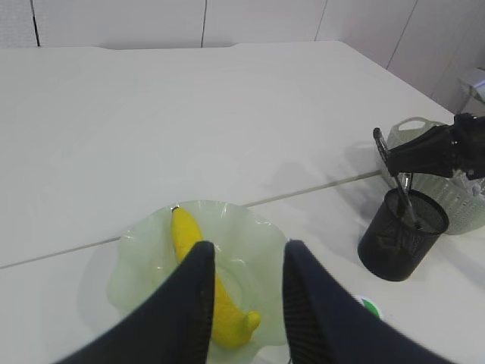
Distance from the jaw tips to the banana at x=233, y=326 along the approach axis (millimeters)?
approximately 189mm
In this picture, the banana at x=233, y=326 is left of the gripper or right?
left
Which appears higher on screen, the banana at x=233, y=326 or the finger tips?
the finger tips
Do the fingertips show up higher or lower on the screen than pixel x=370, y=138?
lower
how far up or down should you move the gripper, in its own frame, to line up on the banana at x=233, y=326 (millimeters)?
down by 204mm
